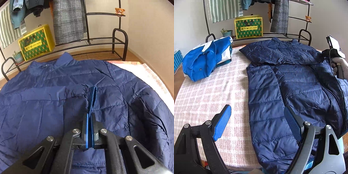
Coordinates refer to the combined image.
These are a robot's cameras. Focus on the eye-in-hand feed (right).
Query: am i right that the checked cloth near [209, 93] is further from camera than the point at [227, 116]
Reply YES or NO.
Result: YES.
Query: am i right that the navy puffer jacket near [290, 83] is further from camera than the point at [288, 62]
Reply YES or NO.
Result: NO.
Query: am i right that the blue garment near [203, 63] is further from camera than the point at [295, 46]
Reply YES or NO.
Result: NO.
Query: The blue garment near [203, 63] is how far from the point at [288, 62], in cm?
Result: ~40.1 cm.
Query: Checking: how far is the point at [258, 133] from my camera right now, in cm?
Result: ~18.3 cm.
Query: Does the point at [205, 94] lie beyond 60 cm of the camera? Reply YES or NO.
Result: NO.
